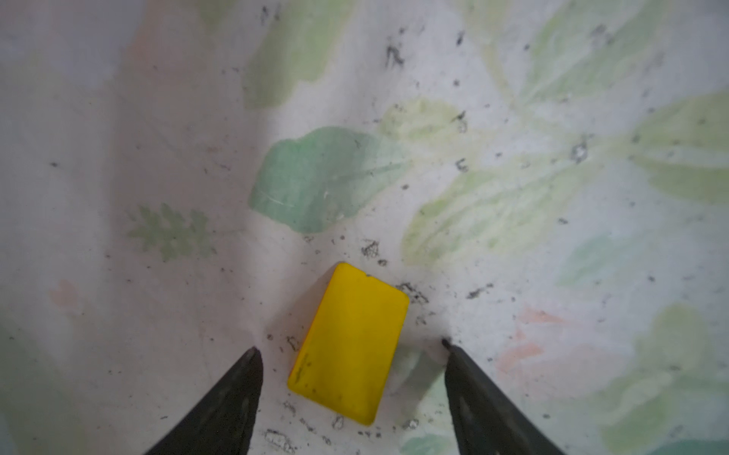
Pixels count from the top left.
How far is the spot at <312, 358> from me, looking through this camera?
Roughly 3.0 inches
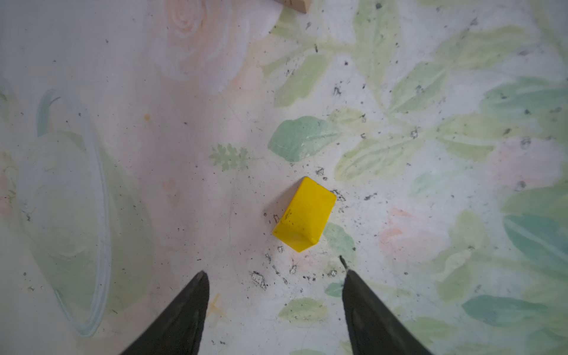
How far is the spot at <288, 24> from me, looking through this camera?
Roughly 5.5 inches
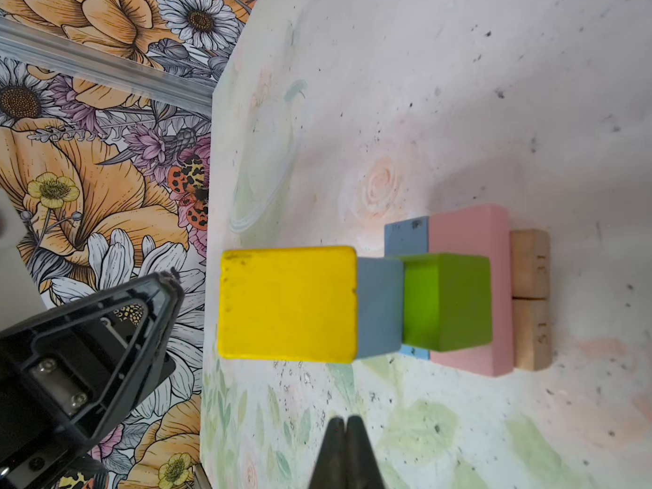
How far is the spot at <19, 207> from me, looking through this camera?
Roughly 22.1 inches
